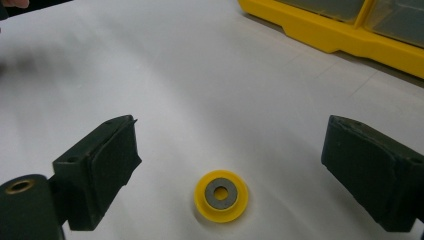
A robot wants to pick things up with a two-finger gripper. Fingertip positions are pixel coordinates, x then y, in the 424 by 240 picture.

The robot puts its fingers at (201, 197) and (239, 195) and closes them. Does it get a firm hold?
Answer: No

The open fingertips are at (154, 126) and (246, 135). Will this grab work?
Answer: No

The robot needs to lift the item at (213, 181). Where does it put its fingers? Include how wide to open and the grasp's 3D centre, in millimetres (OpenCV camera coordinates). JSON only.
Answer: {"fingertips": [[174, 198], [266, 194]], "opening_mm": 52, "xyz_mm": [5, 43, 123]}

